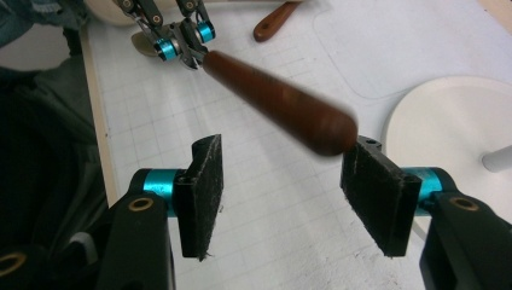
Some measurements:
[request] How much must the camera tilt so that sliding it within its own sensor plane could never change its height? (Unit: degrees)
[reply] 22 degrees.
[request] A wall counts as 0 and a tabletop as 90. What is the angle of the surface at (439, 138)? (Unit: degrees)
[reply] 89 degrees.
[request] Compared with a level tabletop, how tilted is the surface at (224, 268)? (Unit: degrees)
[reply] 0 degrees.
